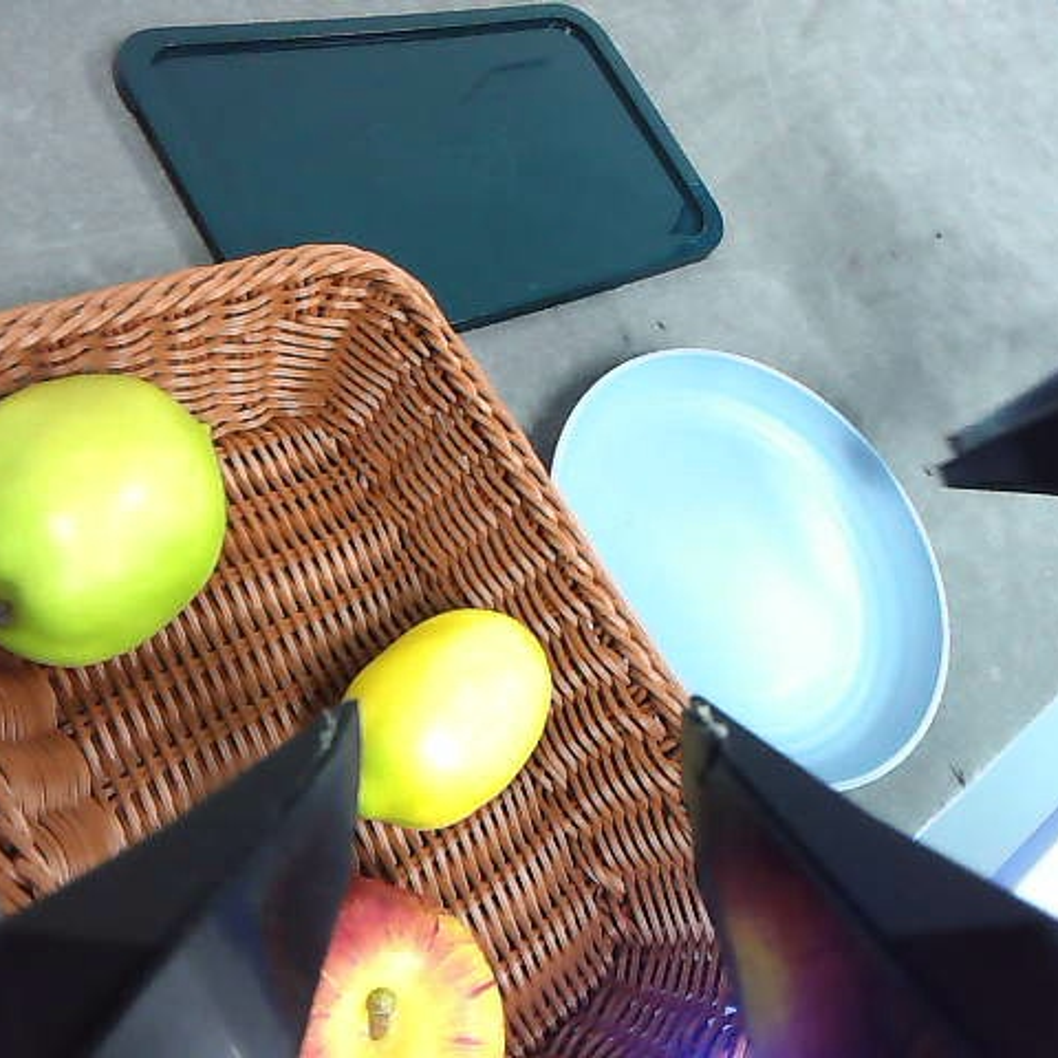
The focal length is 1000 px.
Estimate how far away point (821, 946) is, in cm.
8.8
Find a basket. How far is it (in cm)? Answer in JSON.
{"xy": [532, 532], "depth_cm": 33.9}
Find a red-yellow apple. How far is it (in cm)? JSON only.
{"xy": [404, 992], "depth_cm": 23.9}
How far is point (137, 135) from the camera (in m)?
0.403
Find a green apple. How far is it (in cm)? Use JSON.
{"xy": [76, 516], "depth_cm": 25.0}
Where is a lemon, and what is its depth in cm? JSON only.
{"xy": [446, 717], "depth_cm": 28.4}
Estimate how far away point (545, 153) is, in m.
0.496
